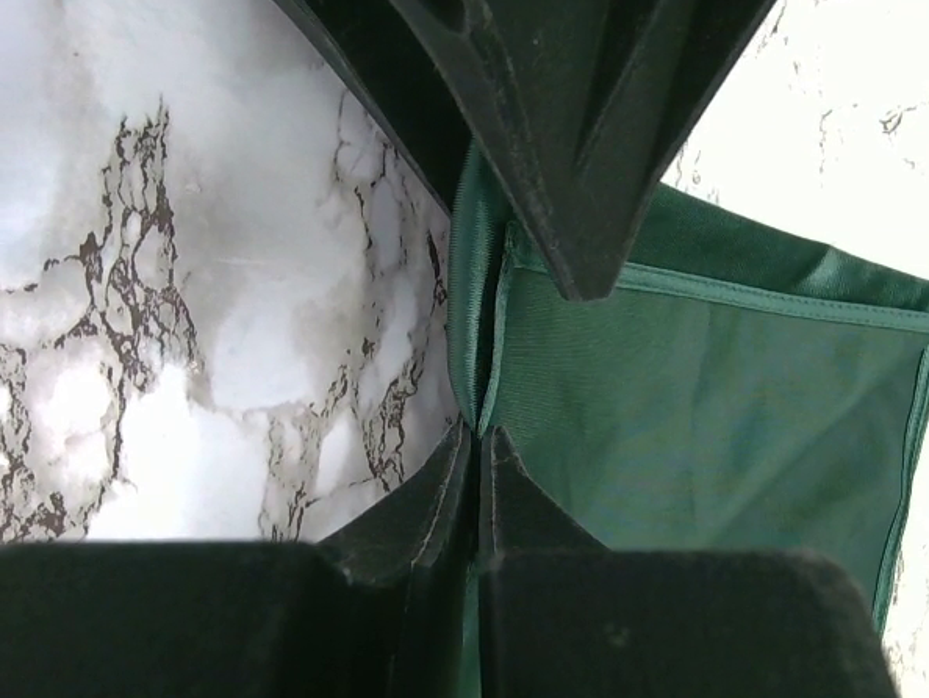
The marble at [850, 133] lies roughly 7.9 inches from the fingertips.
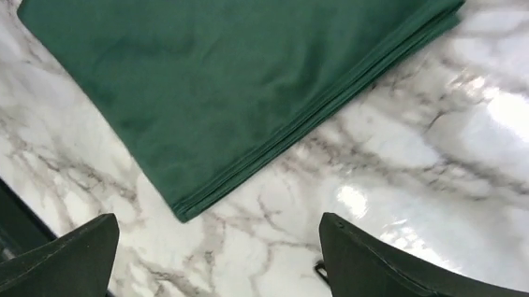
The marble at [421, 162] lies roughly 5.8 inches from the fingertips.
